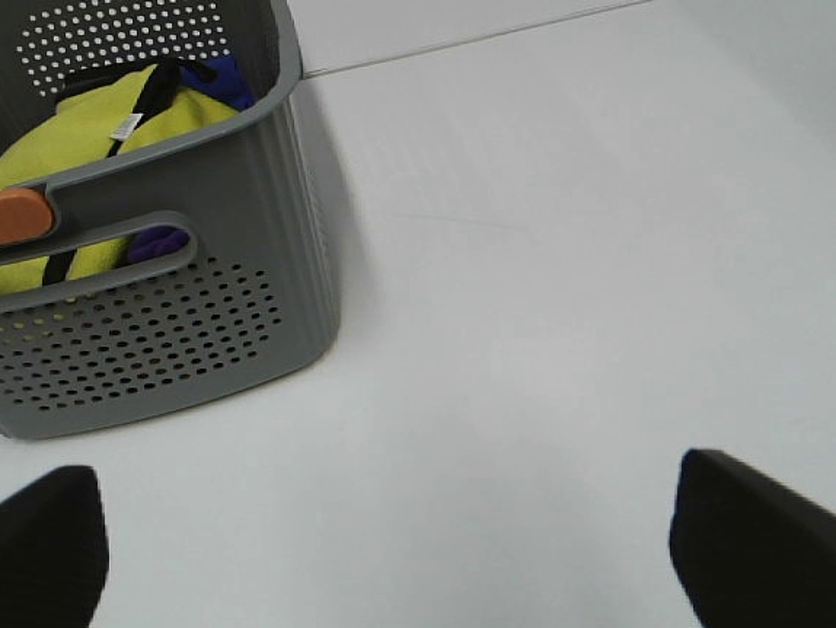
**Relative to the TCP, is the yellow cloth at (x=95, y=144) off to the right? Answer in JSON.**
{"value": false}

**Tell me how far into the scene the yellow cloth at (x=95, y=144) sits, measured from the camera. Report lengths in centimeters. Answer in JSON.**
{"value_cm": 46.3}

